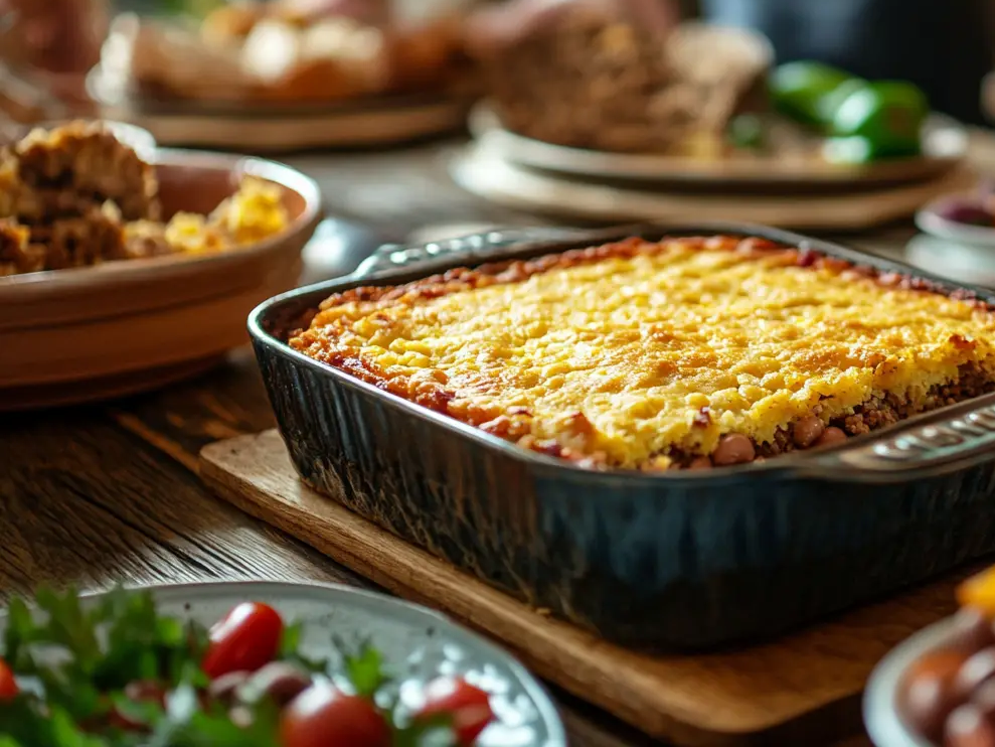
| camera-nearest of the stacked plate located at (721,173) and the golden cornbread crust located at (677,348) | the golden cornbread crust |
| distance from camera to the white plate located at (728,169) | 50.2 inches |
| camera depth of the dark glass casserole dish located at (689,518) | 29.9 inches |
